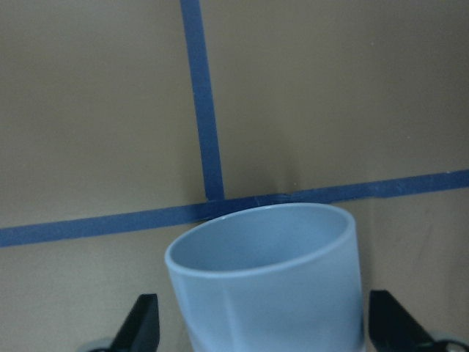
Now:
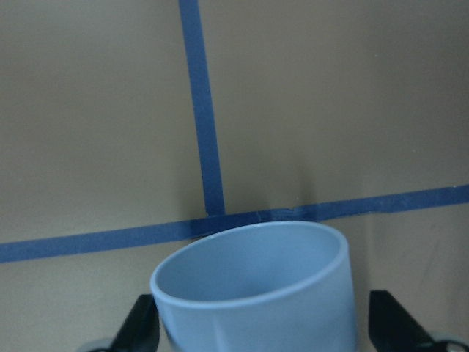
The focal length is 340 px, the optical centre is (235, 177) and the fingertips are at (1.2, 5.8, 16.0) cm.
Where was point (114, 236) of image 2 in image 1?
[117, 220]
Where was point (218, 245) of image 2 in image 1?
[228, 225]
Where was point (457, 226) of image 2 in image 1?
[450, 210]
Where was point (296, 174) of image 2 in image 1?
[294, 162]
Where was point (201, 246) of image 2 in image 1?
[212, 226]
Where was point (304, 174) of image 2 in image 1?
[301, 161]
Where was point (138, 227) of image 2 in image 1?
[140, 212]
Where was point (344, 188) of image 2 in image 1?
[340, 174]
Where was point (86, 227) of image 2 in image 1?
[90, 212]
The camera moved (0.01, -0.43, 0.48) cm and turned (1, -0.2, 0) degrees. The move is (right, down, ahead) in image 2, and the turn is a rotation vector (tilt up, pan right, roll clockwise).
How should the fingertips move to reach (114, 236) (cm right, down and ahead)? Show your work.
In image 1: (117, 220)
Lens distortion: small
Without the rotation = (117, 220) rotated by (-1, 0.2, 0) degrees = (118, 226)
Disparity in y = 226 - 236 = -10 px
Pixels from centre = 226 - 177 = 49 px
Depth = (focal length * move down - pixels from centre * move ahead) / disparity = (340 * (-0.43) - 49 * 0.48) / (-10) = (-146.2 - 23.52) / (-10) = -169.72 / (-10) = 17.0 cm
Right of the camera = (x - centre x) * depth / focal length = (114 - 235) * 17.0 / 340 = -6.0 cm
Down from the camera = (y - centre y) * depth / focal length = (236 - 177) * 17.0 / 340 = 3.0 cm
Offset = (right, down, depth) - fingertips = (-6.0, 3.0, 17.0) - (1.2, 5.8, 16.0) = (-7.2, -2.8, 1.0) cm
Between the fingers? no
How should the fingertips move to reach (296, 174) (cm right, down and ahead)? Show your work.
In image 1: (294, 162)
Lens distortion: small
Without the rotation = (294, 162) rotated by (-1, 0.2, 0) degrees = (295, 168)
Disparity in y = 168 - 174 = -6 px, too small to triangulate
Depth: about 18.1 cm
Right of the camera = (x - centre x) * depth / focal length = (296 - 235) * 18.1 / 340 = 3.2 cm
Down from the camera = (y - centre y) * depth / focal length = (174 - 177) * 18.1 / 340 = -0.2 cm
Offset = (right, down, depth) - fingertips = (3.2, -0.2, 18.1) - (1.2, 5.8, 16.0) = (2.0, -6.0, 2.1) cm
Between the fingers? no
